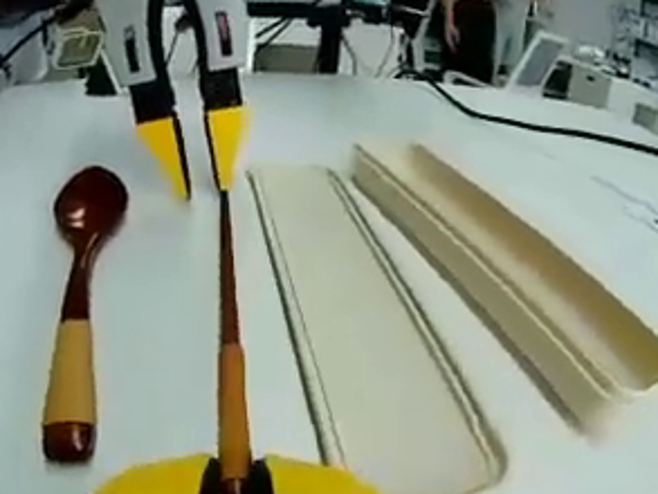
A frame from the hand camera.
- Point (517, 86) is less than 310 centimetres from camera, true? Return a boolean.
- true
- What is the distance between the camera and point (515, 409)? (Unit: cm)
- Point (515, 409) sits about 15.4 centimetres away.
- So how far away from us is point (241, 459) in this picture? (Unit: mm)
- Point (241, 459) sits about 122 millimetres away.
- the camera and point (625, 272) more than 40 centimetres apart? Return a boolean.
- false
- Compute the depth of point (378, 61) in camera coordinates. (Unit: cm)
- That's 186.3 centimetres.
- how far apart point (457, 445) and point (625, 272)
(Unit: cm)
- 19.6 centimetres or so.
